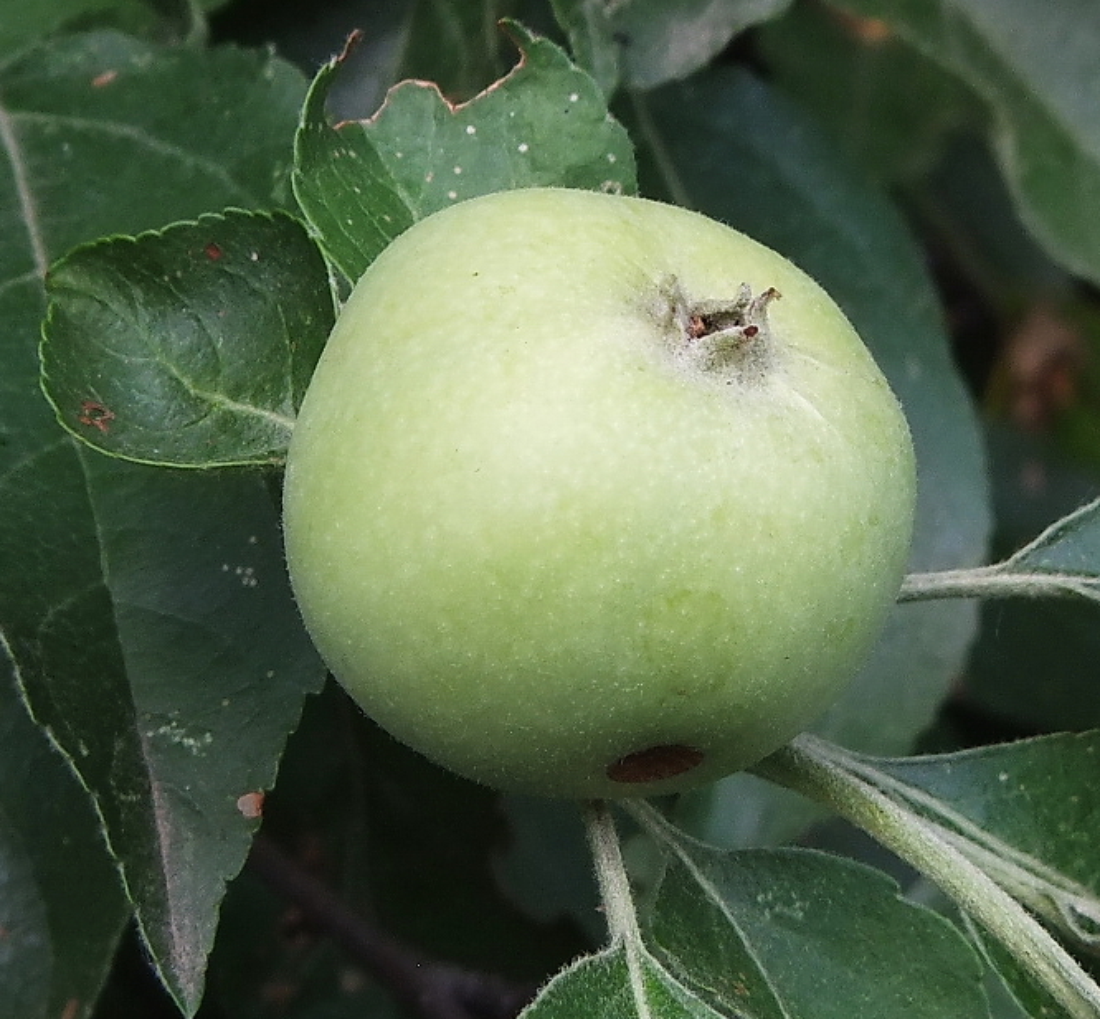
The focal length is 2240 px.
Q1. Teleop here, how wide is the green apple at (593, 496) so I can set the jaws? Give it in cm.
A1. 5.4

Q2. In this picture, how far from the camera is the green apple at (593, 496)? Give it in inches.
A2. 7.4

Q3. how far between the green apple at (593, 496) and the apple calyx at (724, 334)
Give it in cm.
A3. 2.0

